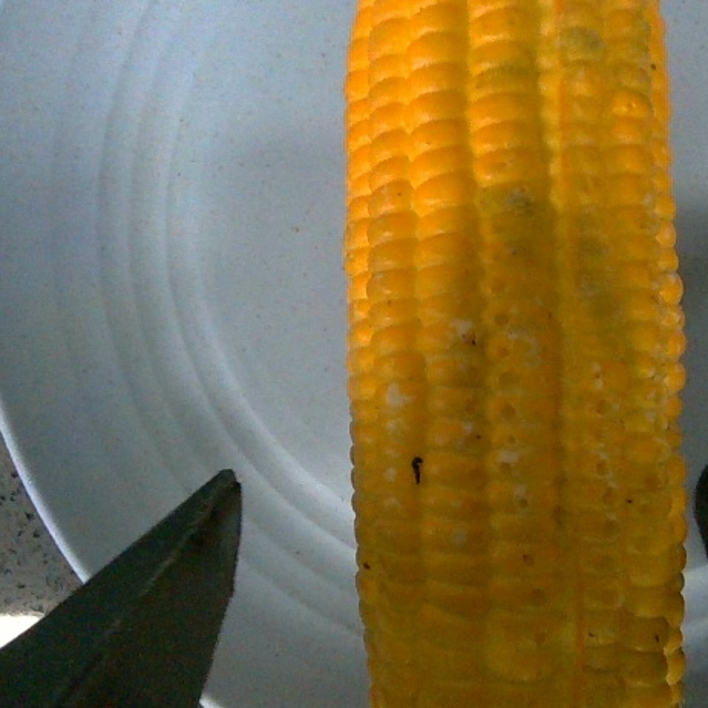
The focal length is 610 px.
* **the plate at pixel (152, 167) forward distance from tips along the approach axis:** 6.2 cm
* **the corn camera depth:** 7.5 cm
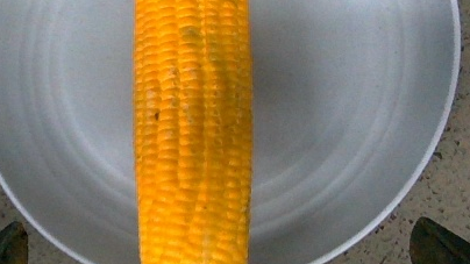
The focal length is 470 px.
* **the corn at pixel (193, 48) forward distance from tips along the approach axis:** 9.6 cm
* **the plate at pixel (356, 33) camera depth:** 21.6 cm
